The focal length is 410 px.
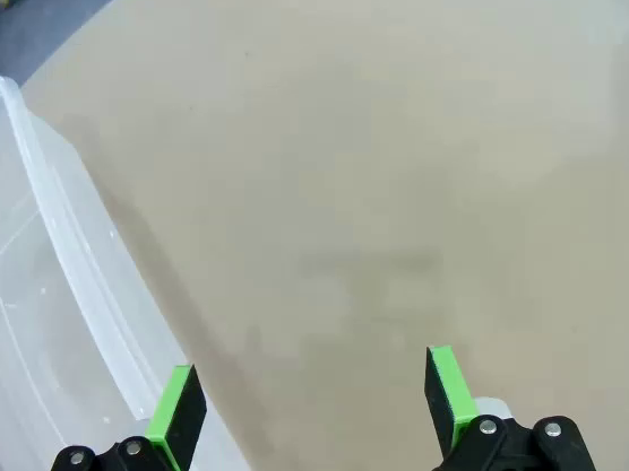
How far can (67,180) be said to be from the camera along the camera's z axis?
22.3 cm

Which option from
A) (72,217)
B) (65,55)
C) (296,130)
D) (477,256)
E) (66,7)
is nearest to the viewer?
(72,217)

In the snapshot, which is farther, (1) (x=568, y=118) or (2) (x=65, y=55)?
(2) (x=65, y=55)

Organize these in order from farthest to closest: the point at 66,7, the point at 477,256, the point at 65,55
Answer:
the point at 66,7, the point at 65,55, the point at 477,256

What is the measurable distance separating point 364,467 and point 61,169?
26.3 centimetres

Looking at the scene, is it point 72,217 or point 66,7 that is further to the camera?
point 66,7

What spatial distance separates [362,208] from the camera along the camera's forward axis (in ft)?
0.822

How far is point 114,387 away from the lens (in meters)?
0.254

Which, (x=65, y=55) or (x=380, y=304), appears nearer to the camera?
(x=380, y=304)

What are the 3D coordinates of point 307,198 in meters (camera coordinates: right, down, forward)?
(-0.005, -0.023, 0.256)

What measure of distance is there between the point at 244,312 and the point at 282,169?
0.307 feet

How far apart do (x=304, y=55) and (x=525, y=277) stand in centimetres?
20.9

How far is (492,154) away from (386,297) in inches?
4.54

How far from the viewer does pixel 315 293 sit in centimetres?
24.7

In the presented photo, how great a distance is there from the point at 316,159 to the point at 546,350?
192mm

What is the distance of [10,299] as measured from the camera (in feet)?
0.912

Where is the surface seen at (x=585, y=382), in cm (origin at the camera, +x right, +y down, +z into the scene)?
(17.8, 9.4, 21.5)

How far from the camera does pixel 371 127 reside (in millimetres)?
258

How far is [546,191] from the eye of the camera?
0.237m

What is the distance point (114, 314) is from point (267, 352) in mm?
103

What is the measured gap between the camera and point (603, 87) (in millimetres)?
240

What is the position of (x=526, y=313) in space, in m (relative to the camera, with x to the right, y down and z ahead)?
(0.132, 0.047, 0.228)

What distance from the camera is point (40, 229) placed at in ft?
0.925
